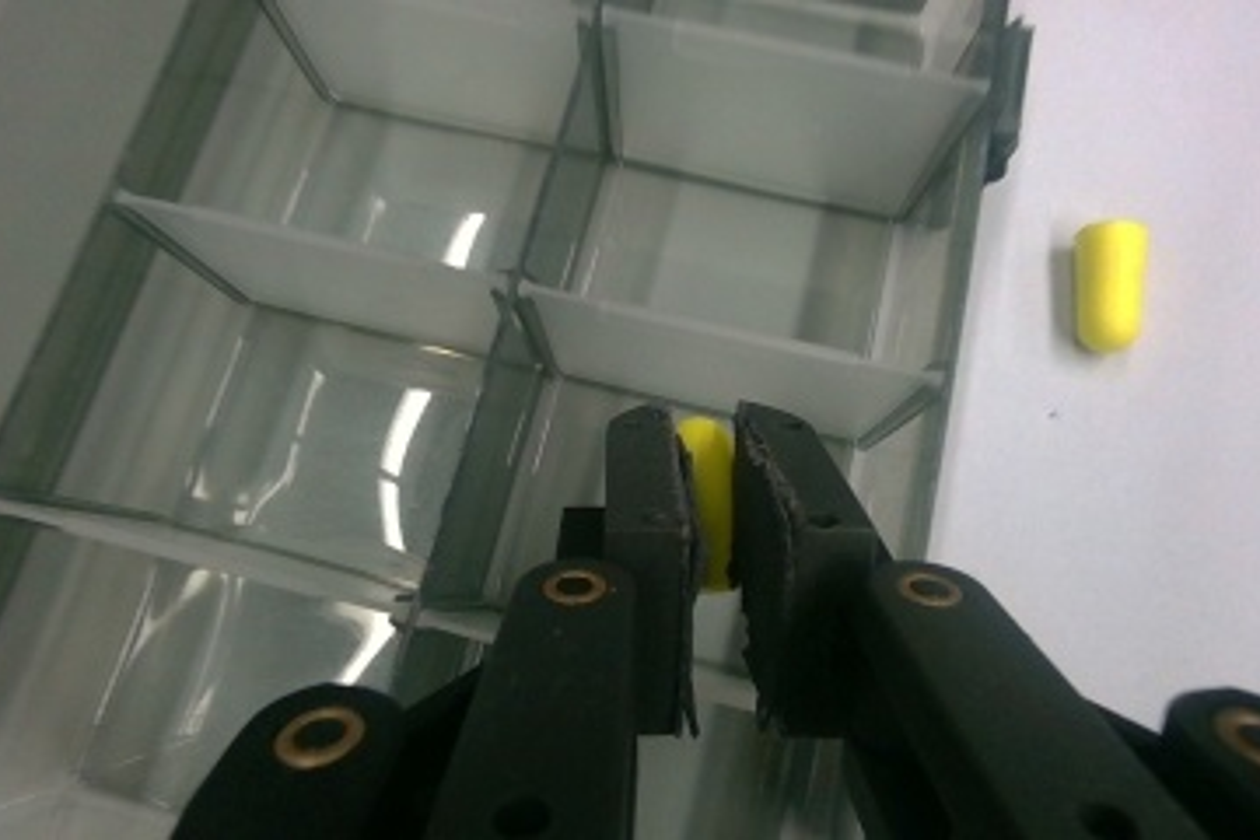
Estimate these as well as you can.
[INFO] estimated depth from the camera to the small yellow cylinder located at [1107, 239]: 14.6 centimeters
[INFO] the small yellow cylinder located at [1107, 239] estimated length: 2.5 centimeters
